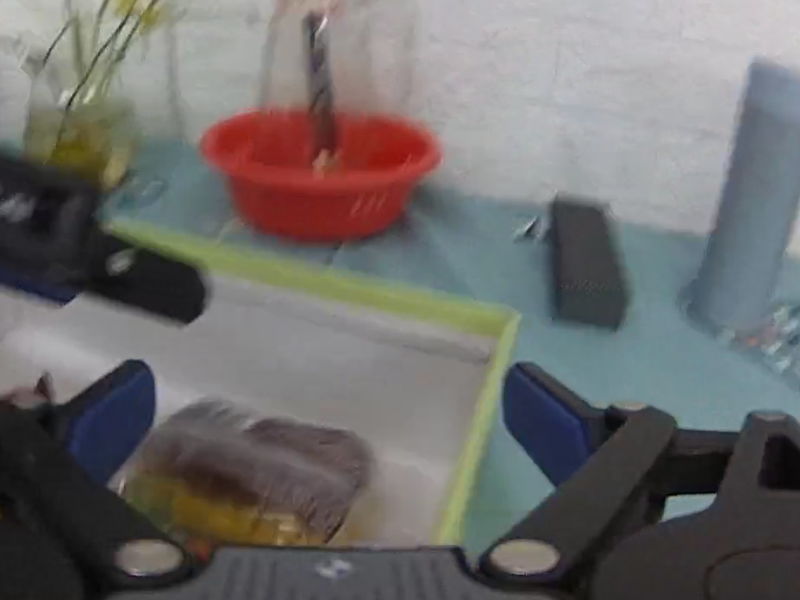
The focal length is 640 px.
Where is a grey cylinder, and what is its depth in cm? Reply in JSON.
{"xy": [781, 109], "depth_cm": 32.8}
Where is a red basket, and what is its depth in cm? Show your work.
Location: (273, 188)
Endpoints: (217, 169), (417, 183)
Apparent span = sqrt((417 - 217)**2 + (183 - 169)**2) = 200 px
True span ~ 14.4 cm
Distance = focal length * true span / apparent span = 640 * 14.4 / 200 = 46.1 cm
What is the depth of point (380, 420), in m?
0.281
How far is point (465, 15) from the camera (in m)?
0.531
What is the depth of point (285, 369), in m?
0.290
